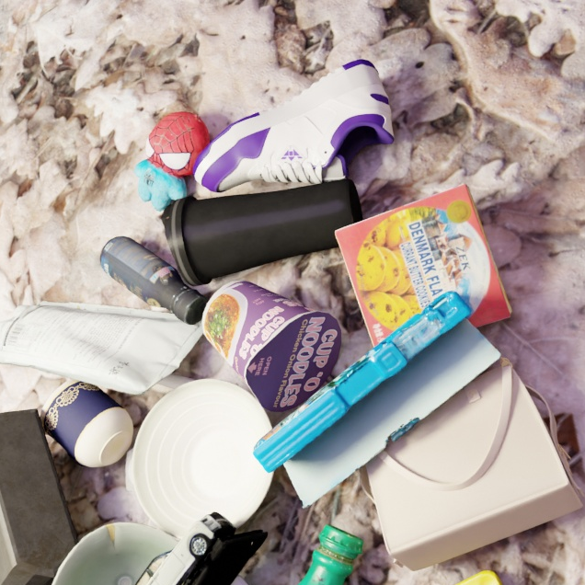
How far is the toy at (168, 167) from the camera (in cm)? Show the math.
Edge pixels: (191, 112), (153, 207)
Physical size ≈ 13.1 cm
Size in the image = √((191 − 153)² + (207 − 112)²) = 102 px
Focal length ≈ 840 px
Depth = focal length × physical size / size in the image = 840 × 13.1 / 102 = 107.9 cm
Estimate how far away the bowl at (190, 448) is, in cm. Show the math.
Edge pixels: (184, 383), (184, 536)
Physical size ≈ 17.0 cm
Size in the image = 536 − 383 = 153 px
Depth = focal length × physical size / size in the image = 840 × 17.0 / 153 = 93.3 cm
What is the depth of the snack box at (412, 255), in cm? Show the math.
Edge pixels: (356, 298), (491, 251)
Physical size ≈ 14.8 cm
Size in the image = √((491 − 356)² + (298 − 251)²) = 143 px
Depth = focal length × physical size / size in the image = 840 × 14.8 / 143 = 86.9 cm
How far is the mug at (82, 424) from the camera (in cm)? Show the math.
Edge pixels: (53, 392), (123, 457)
Physical size ≈ 11.4 cm
Size in the image = √((123 − 53)² + (457 − 392)²) = 96 px
Depth = focal length × physical size / size in the image = 840 × 11.4 / 96 = 99.8 cm
